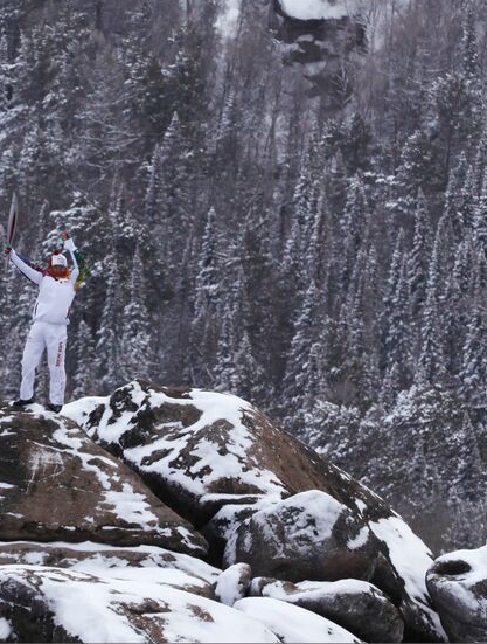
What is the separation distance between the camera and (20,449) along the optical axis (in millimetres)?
17898

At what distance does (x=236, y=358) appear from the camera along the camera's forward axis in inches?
3010

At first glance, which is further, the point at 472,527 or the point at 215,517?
the point at 472,527

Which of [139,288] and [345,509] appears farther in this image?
[139,288]

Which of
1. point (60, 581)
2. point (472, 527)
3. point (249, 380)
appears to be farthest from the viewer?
point (249, 380)

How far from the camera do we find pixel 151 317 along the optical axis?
7982 cm

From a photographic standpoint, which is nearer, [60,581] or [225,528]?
[60,581]

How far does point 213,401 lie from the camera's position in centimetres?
1943

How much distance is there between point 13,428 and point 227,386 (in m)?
56.4

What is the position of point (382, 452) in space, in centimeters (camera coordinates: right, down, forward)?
(517, 487, 6287)

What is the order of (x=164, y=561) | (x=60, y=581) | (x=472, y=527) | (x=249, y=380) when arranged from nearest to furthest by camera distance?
(x=60, y=581), (x=164, y=561), (x=472, y=527), (x=249, y=380)

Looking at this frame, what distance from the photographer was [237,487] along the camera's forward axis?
18.3m

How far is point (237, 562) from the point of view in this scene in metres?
17.2

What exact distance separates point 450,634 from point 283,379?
62.3 metres

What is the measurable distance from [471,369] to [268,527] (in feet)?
199

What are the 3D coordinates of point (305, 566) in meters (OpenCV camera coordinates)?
(0.61, 2.42, 16.75)

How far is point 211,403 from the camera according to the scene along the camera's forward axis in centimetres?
1940

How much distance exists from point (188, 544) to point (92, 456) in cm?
159

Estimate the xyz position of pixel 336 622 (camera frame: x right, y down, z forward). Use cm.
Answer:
(88, 282, 1591)

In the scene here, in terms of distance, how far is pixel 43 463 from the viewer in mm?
17797

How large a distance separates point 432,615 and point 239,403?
11.8ft

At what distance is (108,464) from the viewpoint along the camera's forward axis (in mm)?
18140

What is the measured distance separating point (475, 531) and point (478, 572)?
43679mm
